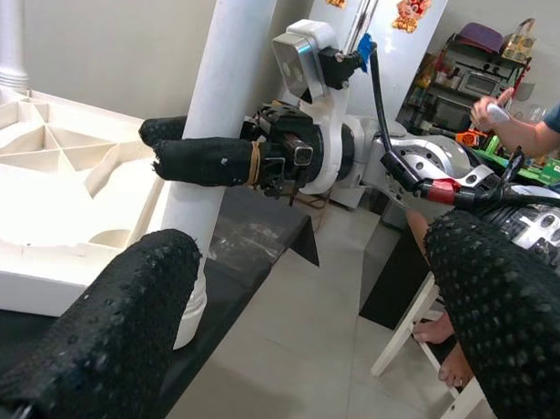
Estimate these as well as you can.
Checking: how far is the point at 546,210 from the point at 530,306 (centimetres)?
22.4 centimetres
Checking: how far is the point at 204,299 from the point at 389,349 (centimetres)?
111.9 centimetres
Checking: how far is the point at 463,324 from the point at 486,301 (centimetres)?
1.0 centimetres
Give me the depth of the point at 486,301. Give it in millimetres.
73 millimetres
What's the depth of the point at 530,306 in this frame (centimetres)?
6.4 centimetres
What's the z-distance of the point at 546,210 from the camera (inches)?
9.6 inches
